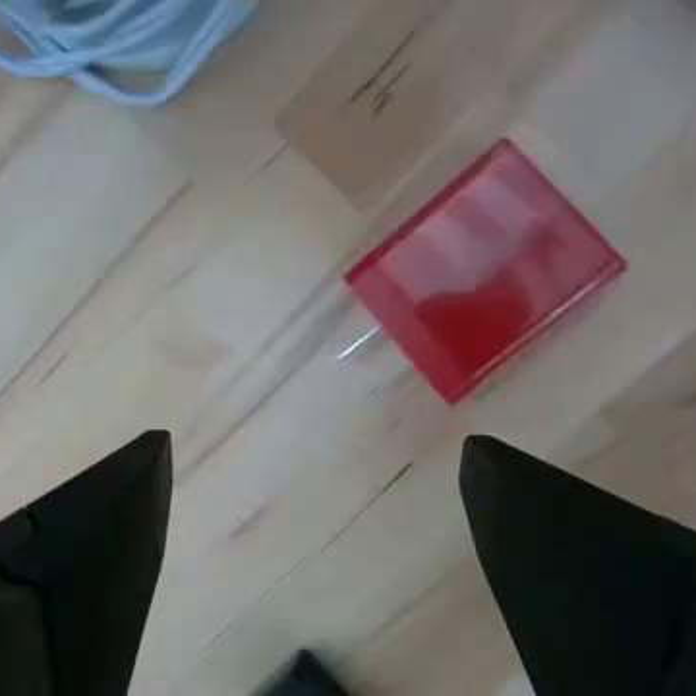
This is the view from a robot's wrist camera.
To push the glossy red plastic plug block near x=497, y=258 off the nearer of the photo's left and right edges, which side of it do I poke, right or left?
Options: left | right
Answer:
left
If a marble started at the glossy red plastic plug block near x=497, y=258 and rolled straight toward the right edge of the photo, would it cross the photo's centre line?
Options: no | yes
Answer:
no
